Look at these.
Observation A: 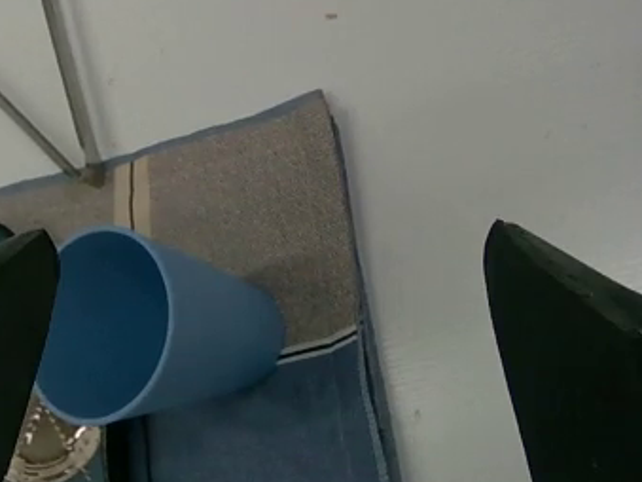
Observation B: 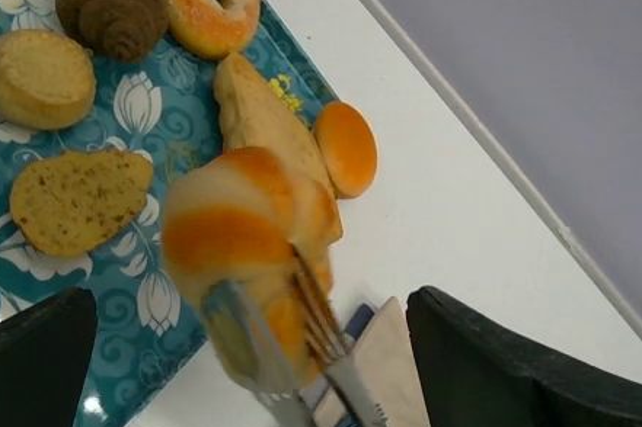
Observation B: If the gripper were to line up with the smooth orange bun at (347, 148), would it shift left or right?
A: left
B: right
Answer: B
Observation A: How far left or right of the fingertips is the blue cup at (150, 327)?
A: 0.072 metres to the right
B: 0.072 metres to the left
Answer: B
